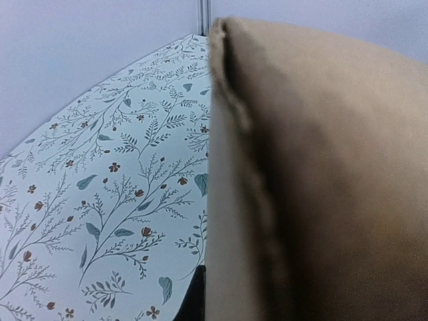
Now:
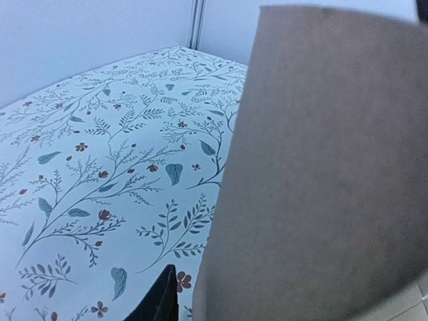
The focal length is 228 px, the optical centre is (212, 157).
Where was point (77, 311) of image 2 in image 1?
[135, 316]
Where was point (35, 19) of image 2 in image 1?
[42, 45]
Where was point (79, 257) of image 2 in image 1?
[131, 271]
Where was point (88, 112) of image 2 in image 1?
[114, 128]
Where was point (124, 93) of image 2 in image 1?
[144, 101]
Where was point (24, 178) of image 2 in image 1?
[68, 206]
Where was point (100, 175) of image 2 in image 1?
[137, 194]
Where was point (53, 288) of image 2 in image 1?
[113, 300]
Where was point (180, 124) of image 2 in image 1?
[202, 130]
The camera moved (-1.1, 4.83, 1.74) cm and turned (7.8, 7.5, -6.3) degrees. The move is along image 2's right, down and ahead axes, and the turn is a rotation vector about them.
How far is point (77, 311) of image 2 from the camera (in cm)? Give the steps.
In image 1: (135, 316)
Lens distortion: too large to triangulate
Estimated depth ≈ 12.2 cm
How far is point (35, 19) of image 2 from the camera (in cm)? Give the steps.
In image 1: (42, 45)
Lens distortion: too large to triangulate
Estimated depth ≈ 27.2 cm
